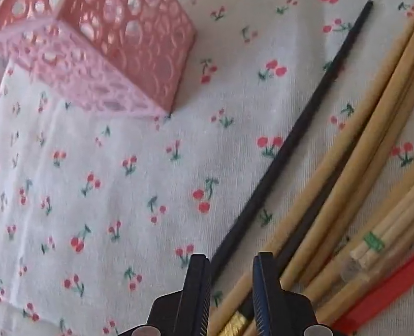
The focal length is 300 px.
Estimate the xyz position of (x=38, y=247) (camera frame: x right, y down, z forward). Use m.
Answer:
(-0.116, 0.055, 0.226)

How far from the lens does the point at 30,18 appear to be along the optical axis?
0.136m

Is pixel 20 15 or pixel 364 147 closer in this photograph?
pixel 364 147

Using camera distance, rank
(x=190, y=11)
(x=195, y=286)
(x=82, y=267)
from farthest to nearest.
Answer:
(x=190, y=11) → (x=82, y=267) → (x=195, y=286)

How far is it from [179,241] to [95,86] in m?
0.096

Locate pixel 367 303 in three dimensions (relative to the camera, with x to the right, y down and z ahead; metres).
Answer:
(0.066, 0.056, 0.133)

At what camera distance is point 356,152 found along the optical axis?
0.500 feet

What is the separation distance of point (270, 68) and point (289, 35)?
0.083 ft

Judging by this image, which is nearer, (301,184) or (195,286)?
(195,286)

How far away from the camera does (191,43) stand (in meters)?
0.227

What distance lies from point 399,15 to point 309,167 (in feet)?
0.342

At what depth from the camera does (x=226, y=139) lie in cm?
19.2

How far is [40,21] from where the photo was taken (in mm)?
132

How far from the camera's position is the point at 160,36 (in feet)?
0.654

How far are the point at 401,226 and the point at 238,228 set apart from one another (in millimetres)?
75

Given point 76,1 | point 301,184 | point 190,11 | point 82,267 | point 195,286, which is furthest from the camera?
point 190,11

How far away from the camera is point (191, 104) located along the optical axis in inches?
8.27

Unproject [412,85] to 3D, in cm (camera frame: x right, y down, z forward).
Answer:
(10.0, -4.1, 15.5)

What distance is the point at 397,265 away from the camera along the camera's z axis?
134 mm

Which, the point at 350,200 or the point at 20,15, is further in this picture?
the point at 20,15

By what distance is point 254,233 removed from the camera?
169 millimetres

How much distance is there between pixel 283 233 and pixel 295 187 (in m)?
0.023

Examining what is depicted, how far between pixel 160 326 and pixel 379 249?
0.093m
